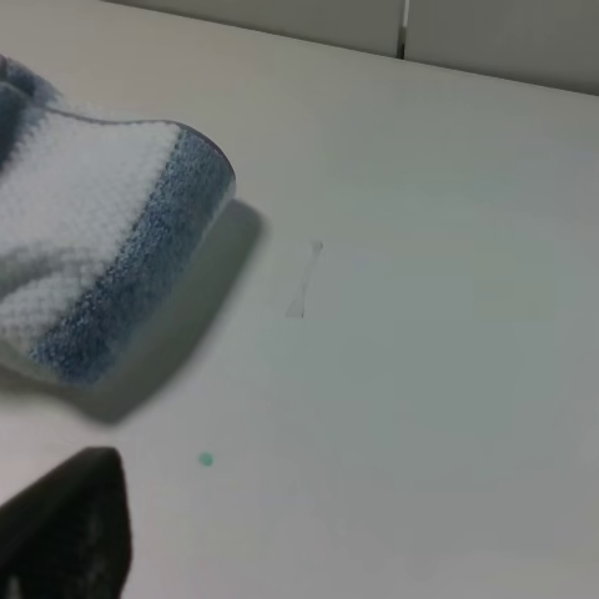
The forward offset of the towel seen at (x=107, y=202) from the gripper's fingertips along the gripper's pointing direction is 313 mm.
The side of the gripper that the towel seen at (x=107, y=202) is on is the left.
